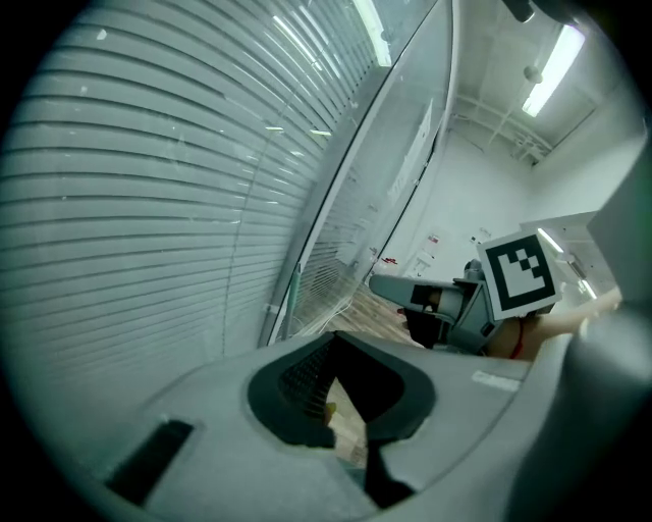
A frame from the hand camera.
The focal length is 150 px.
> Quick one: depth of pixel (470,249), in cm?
The camera is 202.2 centimetres from pixel (470,249).
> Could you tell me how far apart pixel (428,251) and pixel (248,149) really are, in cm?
Roughly 266.6 centimetres.
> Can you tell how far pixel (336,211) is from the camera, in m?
Estimated at 0.475 metres.
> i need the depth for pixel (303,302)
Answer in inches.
Looks like 26.5 inches.
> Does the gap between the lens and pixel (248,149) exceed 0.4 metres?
no
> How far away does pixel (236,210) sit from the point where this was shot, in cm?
It's about 21.7 centimetres away.
